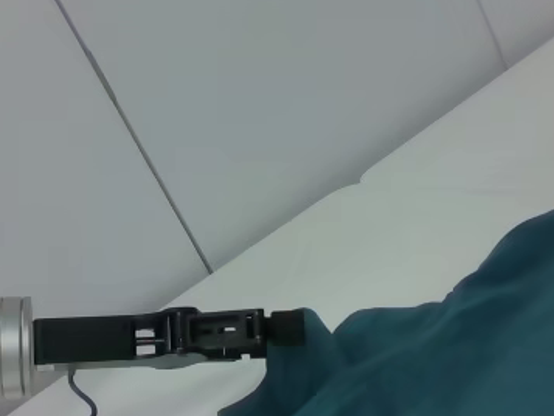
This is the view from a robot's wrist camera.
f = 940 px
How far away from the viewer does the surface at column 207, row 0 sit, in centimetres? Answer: 89.7
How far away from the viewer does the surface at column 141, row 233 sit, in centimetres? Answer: 89.6
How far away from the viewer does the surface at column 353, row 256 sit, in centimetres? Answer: 74.9
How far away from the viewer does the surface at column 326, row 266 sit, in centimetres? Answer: 76.1
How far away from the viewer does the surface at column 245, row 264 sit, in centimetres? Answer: 87.0
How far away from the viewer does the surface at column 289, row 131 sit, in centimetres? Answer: 94.8
